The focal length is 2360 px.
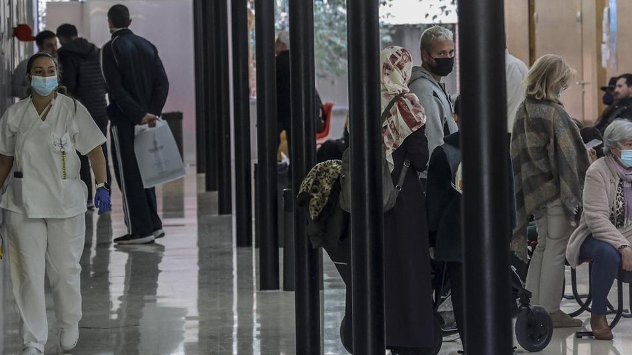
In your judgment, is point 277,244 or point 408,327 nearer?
point 408,327

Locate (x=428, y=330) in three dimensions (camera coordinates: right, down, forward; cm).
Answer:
(50, 67, 1036)

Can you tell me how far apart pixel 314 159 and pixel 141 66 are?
7.03m

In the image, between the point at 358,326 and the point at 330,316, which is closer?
the point at 358,326

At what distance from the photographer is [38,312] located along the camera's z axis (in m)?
11.5

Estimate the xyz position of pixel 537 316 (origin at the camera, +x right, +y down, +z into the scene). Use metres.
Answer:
(1.07, 0.67, 11.38)

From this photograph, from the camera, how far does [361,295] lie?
29.8 feet

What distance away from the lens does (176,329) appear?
1277cm

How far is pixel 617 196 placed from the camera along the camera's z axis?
12455 millimetres

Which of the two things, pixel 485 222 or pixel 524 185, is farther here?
pixel 524 185

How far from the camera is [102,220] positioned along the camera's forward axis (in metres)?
22.7

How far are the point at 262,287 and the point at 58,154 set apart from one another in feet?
12.0

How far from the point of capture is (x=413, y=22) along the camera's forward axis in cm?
3825

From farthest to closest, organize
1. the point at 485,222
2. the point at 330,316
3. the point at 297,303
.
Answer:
the point at 330,316 → the point at 297,303 → the point at 485,222

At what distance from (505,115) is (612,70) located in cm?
2390

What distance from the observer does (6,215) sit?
1161cm

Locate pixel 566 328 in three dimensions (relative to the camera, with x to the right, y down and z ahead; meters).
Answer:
(1.35, 0.81, 12.75)

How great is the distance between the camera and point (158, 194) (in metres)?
27.5

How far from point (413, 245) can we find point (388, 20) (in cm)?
2810

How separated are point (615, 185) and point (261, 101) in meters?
3.76

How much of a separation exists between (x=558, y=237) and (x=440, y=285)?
164cm

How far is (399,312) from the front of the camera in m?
10.3

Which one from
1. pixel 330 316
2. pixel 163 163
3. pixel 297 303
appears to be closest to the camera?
pixel 297 303
